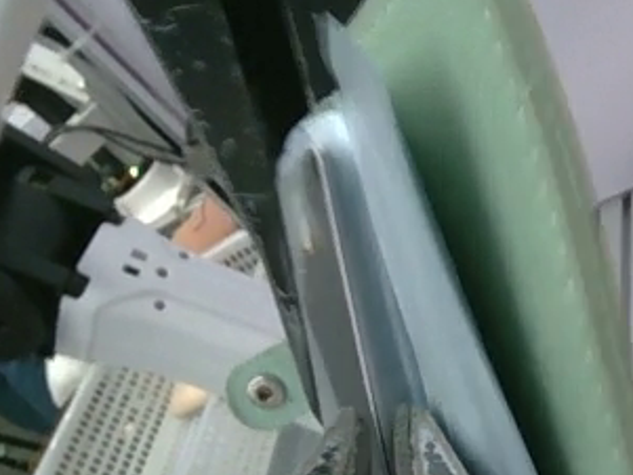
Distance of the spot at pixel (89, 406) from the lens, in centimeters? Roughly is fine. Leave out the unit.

95

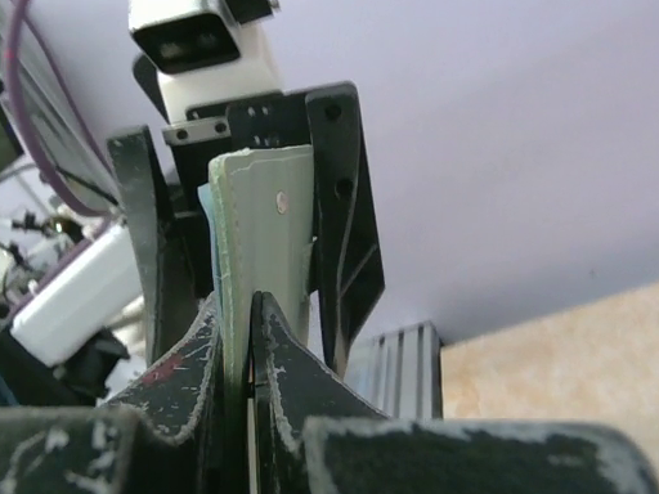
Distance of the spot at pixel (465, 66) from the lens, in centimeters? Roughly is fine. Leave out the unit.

63

